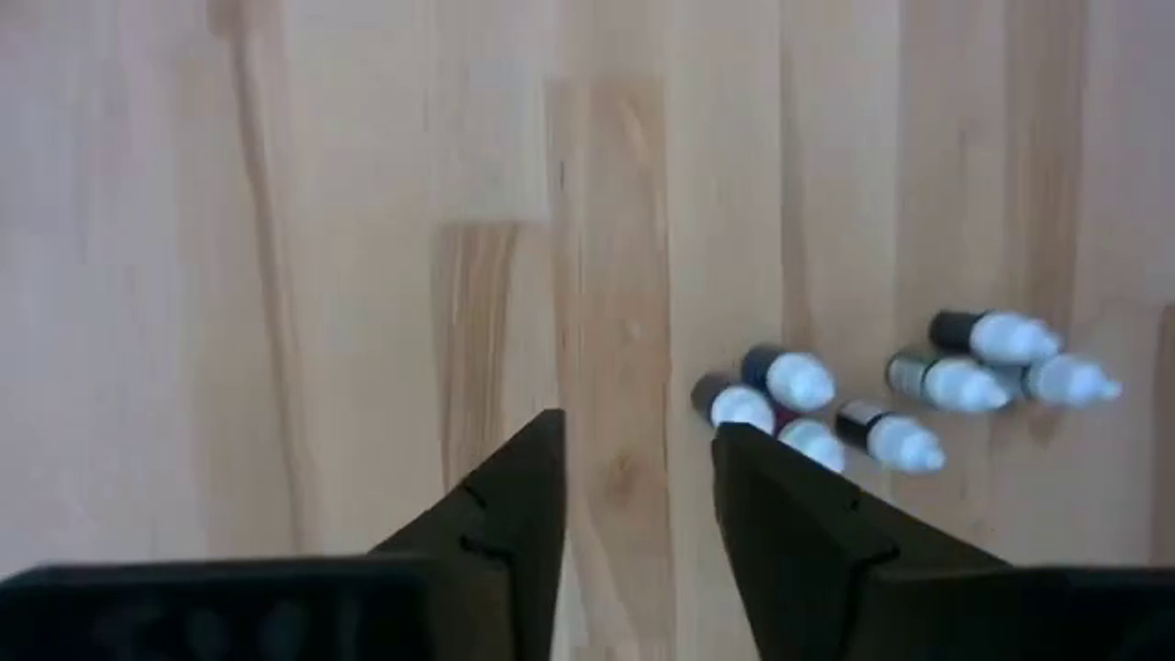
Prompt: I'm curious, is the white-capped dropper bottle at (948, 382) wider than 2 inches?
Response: No

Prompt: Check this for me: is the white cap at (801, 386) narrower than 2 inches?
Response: Yes

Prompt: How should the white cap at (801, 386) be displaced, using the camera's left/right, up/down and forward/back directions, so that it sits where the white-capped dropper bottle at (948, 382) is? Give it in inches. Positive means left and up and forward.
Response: [-2.2, 0.0, 0.5]

